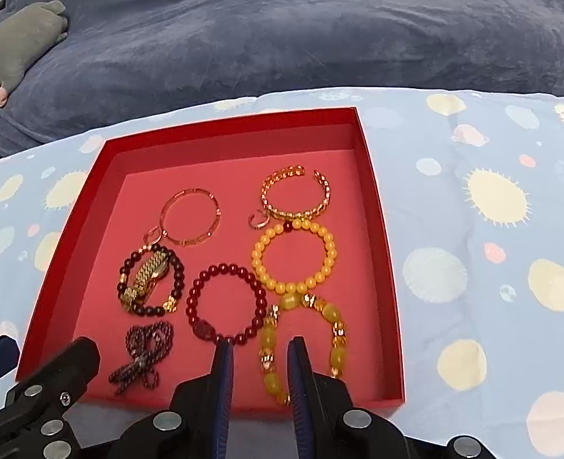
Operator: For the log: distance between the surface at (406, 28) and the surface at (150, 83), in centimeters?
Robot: 59.6 centimeters
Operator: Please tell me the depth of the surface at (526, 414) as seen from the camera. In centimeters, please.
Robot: 16.8 centimeters
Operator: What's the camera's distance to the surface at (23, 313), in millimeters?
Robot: 265 millimeters
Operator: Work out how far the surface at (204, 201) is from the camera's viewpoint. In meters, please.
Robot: 0.313 meters
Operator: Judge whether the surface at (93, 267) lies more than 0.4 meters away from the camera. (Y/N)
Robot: N
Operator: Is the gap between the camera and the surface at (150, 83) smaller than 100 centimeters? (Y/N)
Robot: Y
